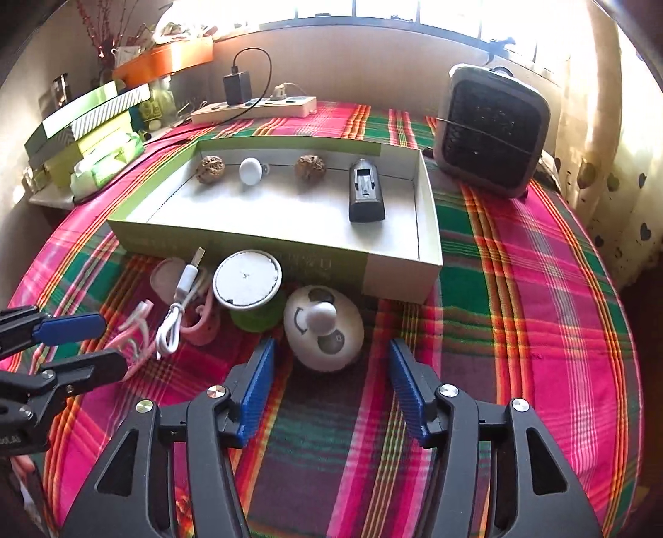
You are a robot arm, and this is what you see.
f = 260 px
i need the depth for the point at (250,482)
approx. 83 millimeters

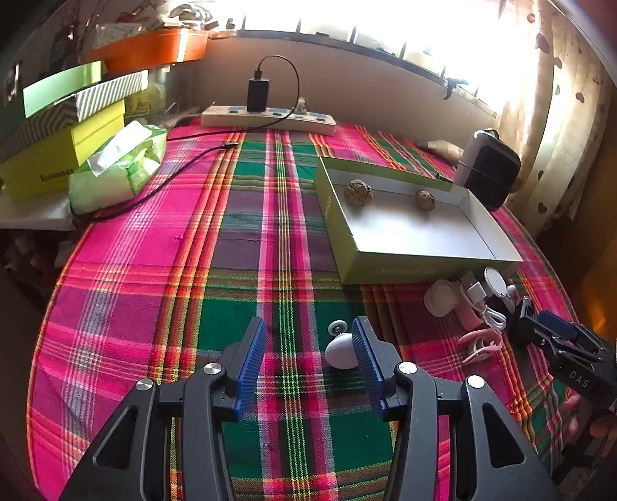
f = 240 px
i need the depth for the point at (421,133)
approx. 570 millimeters

